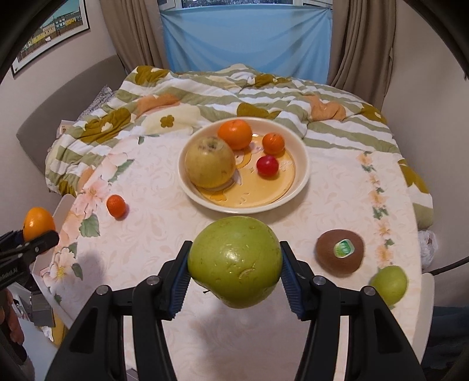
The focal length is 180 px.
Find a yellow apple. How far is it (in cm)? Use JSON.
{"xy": [210, 163], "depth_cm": 21.8}
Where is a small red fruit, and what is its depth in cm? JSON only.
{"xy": [267, 166], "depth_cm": 24.7}
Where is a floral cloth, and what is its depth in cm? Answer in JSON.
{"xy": [152, 234], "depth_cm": 23.1}
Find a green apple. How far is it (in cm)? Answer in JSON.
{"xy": [234, 261], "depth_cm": 8.3}
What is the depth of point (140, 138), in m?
0.368
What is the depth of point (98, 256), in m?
0.214
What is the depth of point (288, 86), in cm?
83.0
